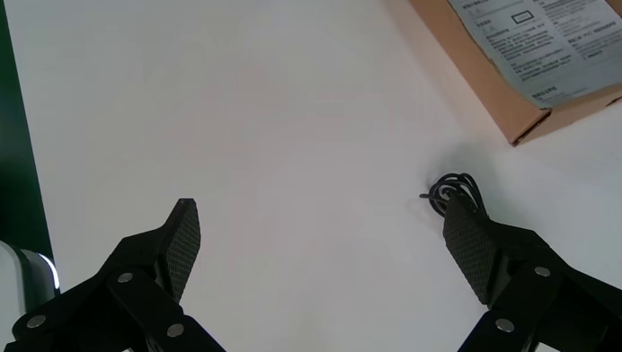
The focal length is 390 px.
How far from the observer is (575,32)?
38.5cm

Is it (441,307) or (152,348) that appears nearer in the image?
(152,348)

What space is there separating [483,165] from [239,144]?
0.20m

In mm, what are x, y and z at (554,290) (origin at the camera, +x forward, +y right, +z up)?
(92, 56, -27)

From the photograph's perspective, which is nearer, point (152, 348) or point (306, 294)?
point (152, 348)

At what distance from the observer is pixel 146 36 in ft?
1.17

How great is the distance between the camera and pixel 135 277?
9.4cm

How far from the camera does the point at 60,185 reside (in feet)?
0.97

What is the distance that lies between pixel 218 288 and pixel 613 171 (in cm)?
33.1

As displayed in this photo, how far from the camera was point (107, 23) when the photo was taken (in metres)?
0.36

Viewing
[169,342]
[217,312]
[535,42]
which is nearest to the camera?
[169,342]

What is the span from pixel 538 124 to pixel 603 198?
89 millimetres

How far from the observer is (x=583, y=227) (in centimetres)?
31.1

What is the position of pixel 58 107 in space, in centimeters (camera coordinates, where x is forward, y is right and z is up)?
(32.2, -21.3, 5.8)

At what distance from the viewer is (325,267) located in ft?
0.94

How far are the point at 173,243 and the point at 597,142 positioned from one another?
0.37m

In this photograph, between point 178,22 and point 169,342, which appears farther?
point 178,22

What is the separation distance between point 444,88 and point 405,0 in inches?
4.20

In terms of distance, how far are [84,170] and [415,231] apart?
0.26 m

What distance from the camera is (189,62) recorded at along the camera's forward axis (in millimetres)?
349

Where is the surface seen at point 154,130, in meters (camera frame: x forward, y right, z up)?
(0.320, -0.130, 0.037)

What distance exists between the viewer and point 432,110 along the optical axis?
34.7 cm

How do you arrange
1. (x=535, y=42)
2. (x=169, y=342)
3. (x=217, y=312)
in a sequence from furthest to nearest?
(x=535, y=42), (x=217, y=312), (x=169, y=342)
